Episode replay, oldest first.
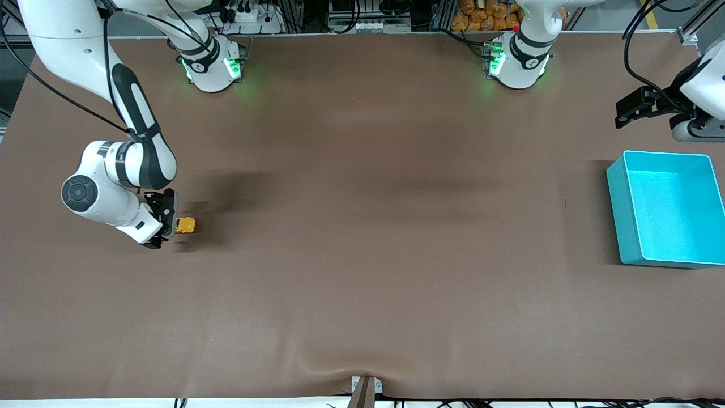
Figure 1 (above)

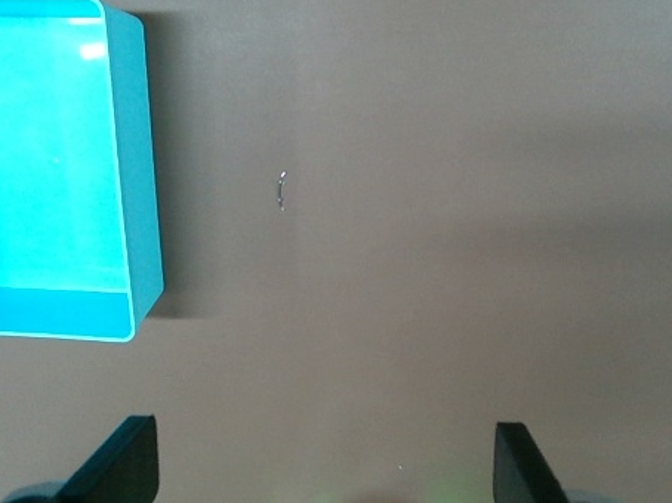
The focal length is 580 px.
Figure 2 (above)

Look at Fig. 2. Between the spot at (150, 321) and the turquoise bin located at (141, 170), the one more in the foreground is the turquoise bin located at (141, 170).
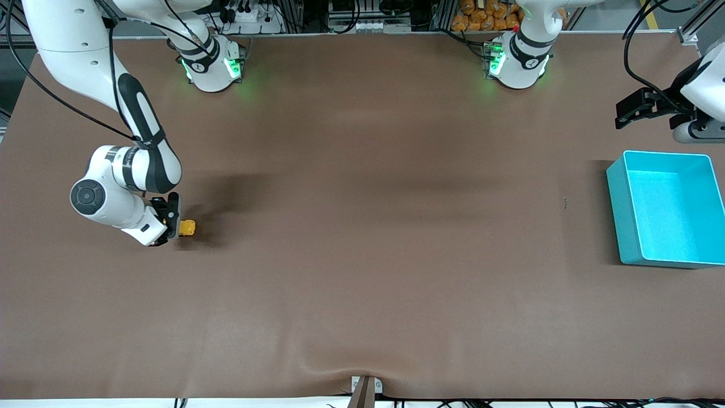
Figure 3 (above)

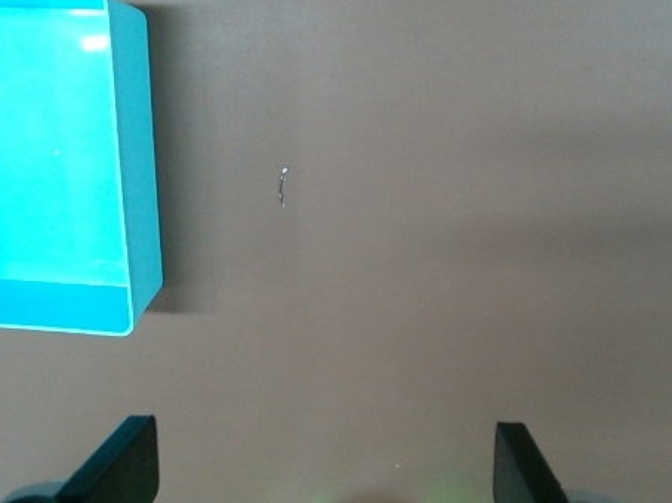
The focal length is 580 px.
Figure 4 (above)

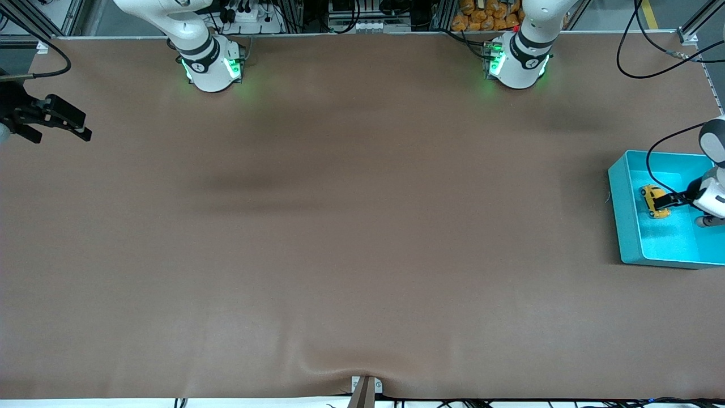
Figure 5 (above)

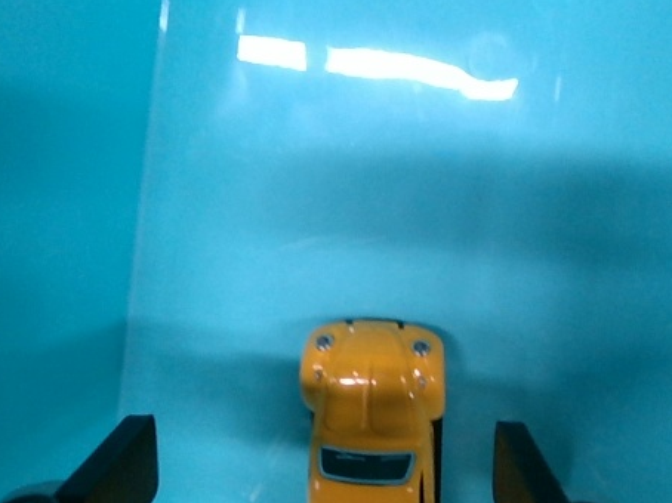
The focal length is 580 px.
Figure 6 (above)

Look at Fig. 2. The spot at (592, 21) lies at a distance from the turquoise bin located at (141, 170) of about 47.1 cm.
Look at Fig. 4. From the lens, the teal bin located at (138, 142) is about 57.4 cm away.
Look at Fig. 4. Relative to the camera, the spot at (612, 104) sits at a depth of 55.8 cm.
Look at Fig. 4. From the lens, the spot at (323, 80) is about 57.9 cm away.
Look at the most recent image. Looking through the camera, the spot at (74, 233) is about 18.3 cm away.
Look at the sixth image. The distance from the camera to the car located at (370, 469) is 18.1 cm.
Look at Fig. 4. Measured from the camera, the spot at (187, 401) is 71.8 cm away.
